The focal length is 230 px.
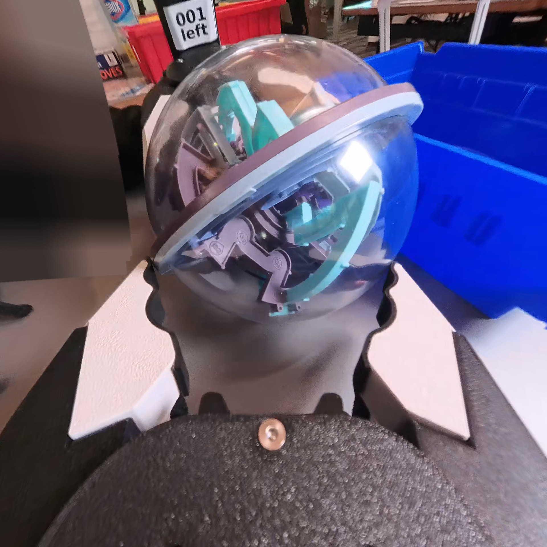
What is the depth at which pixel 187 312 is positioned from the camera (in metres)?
0.204

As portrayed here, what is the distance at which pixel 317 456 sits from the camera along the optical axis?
0.046 m

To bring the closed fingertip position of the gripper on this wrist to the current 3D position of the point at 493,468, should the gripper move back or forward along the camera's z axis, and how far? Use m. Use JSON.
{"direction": "back", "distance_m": 0.105}

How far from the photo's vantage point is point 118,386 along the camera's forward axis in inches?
2.44

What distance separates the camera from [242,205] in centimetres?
8.2

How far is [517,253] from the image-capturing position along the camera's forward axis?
4.83 inches

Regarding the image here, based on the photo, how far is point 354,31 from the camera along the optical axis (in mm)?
4649

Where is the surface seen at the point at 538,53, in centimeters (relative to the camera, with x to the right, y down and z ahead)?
(24.4, -20.2, 21.1)

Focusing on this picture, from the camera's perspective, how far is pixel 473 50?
0.248 m

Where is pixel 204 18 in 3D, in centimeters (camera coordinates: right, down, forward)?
(-5.7, -20.8, 18.7)

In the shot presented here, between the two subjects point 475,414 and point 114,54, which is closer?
point 475,414

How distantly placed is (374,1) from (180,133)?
8.385 feet

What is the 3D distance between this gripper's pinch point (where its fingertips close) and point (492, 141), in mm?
306

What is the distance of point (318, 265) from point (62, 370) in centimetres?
9.2

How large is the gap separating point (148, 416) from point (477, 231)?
7.09 inches

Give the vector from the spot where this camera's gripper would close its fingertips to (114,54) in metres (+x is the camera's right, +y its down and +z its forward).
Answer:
(-0.498, -0.673, 0.567)

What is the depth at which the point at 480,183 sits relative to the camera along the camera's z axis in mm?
120

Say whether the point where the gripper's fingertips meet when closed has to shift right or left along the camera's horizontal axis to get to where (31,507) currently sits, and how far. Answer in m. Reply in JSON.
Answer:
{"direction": "left", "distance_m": 0.045}

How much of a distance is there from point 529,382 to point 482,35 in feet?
5.861

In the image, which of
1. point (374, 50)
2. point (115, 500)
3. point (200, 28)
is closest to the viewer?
point (115, 500)

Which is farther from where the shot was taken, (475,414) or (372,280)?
(372,280)

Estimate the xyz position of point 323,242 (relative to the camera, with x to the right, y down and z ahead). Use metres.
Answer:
(0.021, -0.013, 0.095)

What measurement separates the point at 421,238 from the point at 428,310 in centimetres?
11.0

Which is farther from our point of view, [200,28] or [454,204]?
[200,28]

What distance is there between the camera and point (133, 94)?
1.873 ft

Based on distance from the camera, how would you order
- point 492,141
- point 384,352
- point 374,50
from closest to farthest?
point 384,352 < point 492,141 < point 374,50
